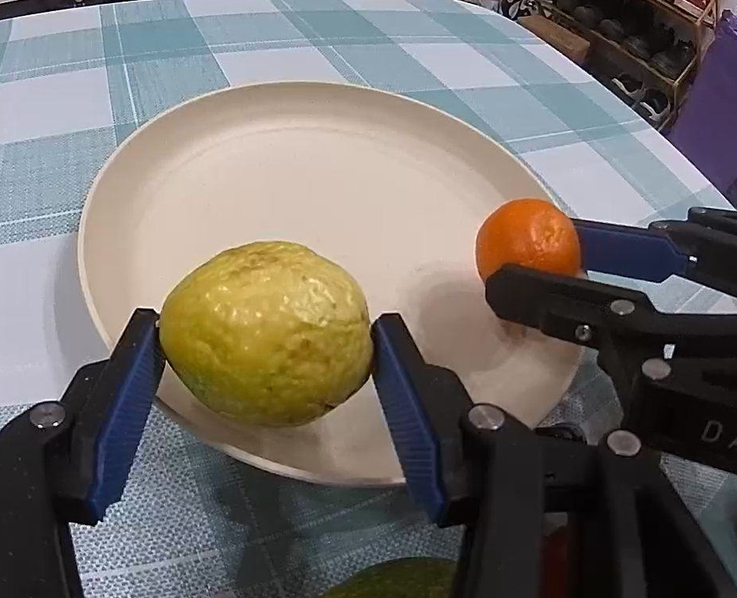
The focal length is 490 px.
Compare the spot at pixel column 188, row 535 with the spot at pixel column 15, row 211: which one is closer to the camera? The spot at pixel column 188, row 535.
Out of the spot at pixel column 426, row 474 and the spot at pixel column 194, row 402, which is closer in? The spot at pixel column 426, row 474.
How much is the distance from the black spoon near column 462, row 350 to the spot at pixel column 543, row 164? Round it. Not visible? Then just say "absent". absent
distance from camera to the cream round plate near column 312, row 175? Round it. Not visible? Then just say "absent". Around 9 inches.
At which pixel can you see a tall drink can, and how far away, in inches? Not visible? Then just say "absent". absent
